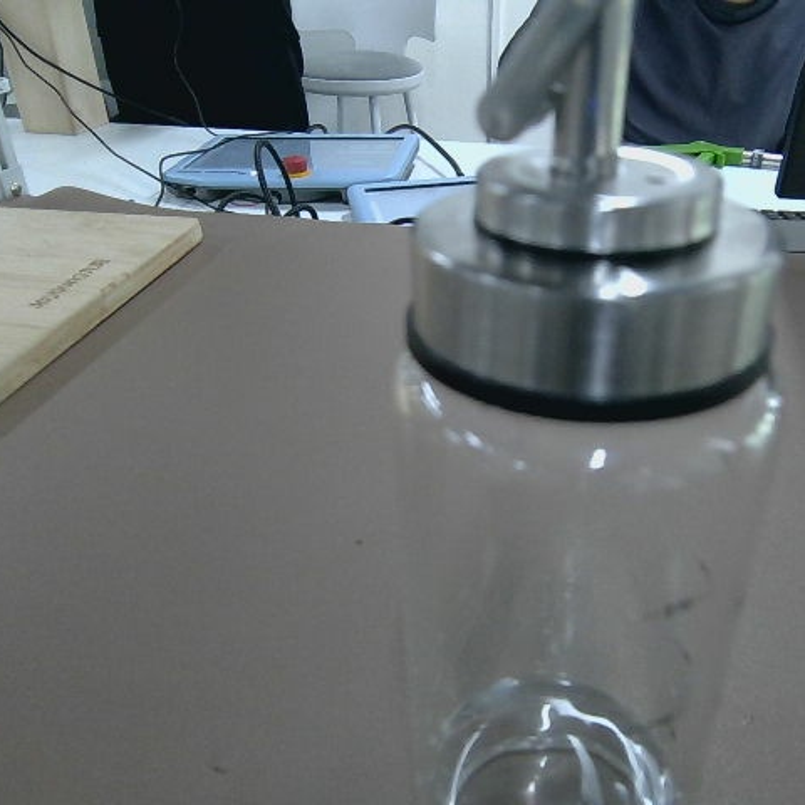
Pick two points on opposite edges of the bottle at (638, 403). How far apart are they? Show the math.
Real size ≈ 18.3 cm
Edge pixels: (396, 401), (778, 405)
Size in pixels = √((778 - 396)² + (405 - 401)²) = 382 px
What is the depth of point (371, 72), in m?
2.025
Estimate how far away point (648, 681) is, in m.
0.242
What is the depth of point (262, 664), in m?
0.243
